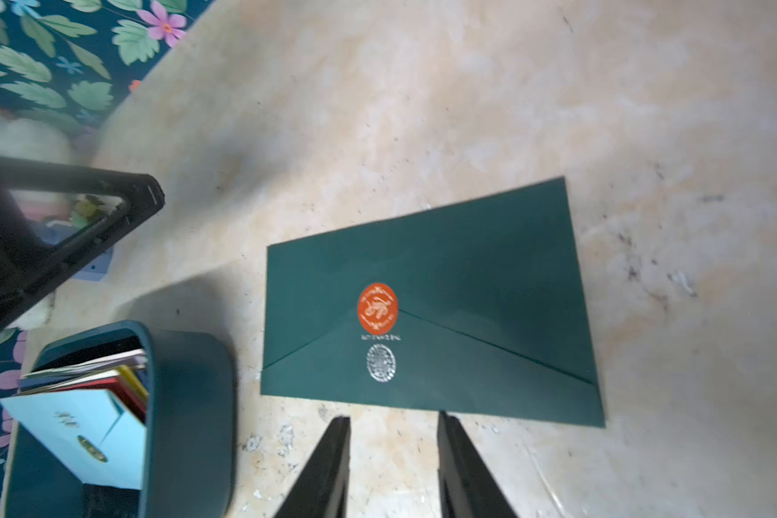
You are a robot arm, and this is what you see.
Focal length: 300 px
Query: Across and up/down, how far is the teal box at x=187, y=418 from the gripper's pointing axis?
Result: 5.2 in to the left, 3.5 in down
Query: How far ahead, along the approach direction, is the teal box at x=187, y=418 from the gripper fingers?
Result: roughly 2.8 in
